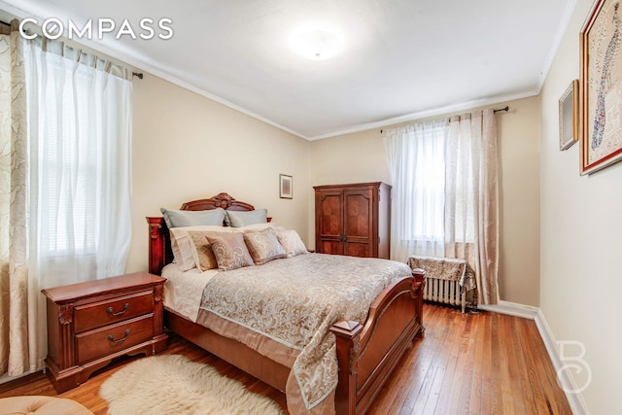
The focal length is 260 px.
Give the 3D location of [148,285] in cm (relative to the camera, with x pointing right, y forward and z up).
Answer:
(-136, 216, -65)

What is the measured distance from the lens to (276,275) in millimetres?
2092

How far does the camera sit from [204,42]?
221 cm

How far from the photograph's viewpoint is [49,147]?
1974 millimetres

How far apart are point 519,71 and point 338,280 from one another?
2832mm

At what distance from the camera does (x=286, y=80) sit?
284 centimetres

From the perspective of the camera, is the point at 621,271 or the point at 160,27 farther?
the point at 160,27

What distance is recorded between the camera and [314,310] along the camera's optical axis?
1.53m

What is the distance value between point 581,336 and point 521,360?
720 mm

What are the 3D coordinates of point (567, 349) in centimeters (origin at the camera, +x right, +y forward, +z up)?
(183, 184, -101)

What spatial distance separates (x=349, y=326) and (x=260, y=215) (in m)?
2.36

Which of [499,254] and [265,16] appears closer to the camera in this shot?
[265,16]

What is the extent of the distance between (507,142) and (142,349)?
4461 mm

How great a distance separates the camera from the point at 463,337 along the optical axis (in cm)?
255

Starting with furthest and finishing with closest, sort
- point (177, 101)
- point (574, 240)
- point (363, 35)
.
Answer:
point (177, 101) > point (363, 35) > point (574, 240)

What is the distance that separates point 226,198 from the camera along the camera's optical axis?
3.30m

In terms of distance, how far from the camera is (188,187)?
2967mm

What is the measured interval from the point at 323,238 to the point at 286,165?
1404 mm

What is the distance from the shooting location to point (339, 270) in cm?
227

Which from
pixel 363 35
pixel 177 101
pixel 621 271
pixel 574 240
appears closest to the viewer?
pixel 621 271

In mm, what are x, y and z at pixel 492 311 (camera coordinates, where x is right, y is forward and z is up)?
(2257, 3209, -1295)

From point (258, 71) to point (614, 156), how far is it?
2.70 meters
